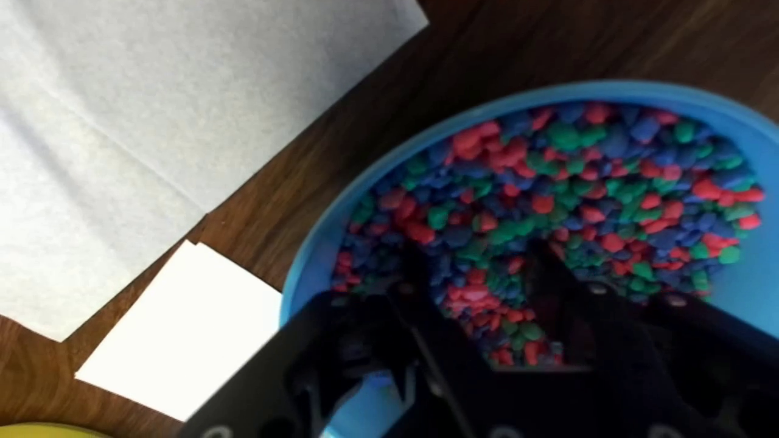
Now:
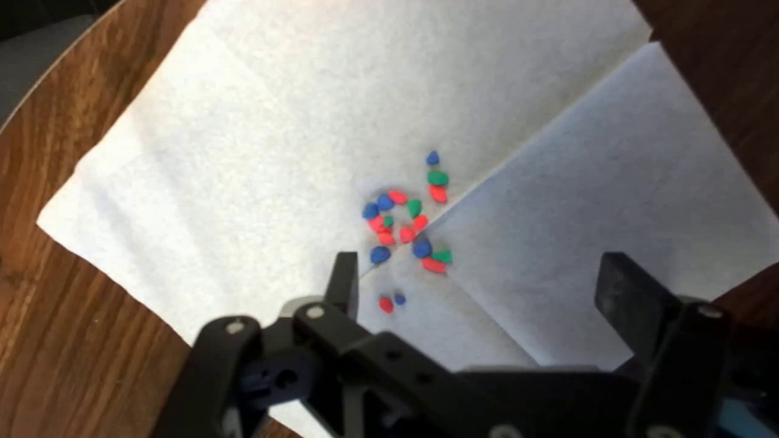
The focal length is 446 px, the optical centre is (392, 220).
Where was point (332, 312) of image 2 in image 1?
on the gripper
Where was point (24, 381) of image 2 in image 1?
out of view
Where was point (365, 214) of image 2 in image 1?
out of view
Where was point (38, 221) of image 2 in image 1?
out of view
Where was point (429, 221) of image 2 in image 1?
out of view
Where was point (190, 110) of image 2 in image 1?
out of view
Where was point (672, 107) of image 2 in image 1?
out of view
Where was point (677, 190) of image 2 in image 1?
out of view
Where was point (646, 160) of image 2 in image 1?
out of view
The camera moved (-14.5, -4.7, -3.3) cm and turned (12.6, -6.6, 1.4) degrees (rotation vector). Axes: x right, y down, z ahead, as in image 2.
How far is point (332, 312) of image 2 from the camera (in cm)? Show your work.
In image 1: it moves with the camera, so can't triangulate
Depth ≈ 11.5 cm
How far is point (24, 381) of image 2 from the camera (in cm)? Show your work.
In image 1: out of view, so can't triangulate
Depth ≈ 24.0 cm
